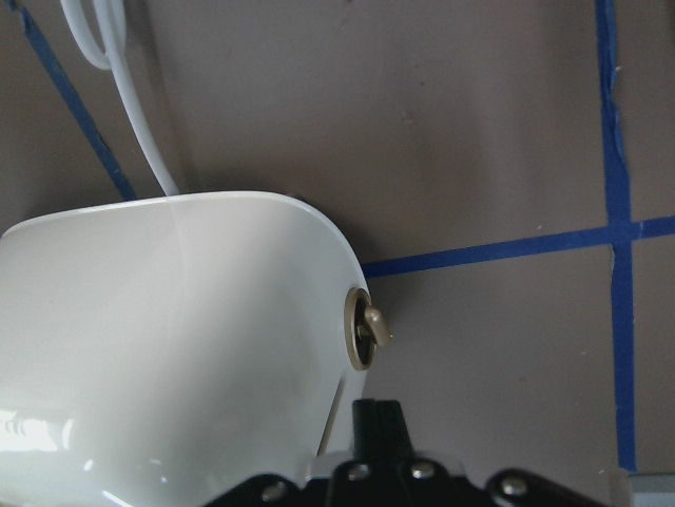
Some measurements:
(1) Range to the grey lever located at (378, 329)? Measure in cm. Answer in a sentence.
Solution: From the viewpoint of this photo, the grey lever located at (378, 329) is 22.8cm away.
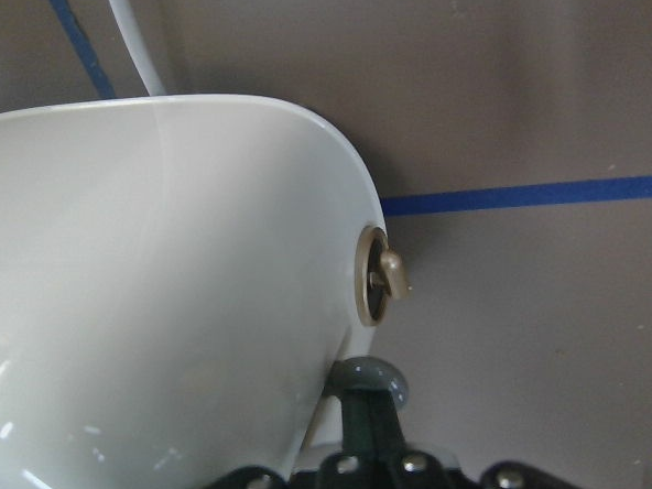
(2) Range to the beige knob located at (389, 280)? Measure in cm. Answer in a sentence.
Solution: From the viewpoint of this photo, the beige knob located at (389, 280) is 19.4cm away.
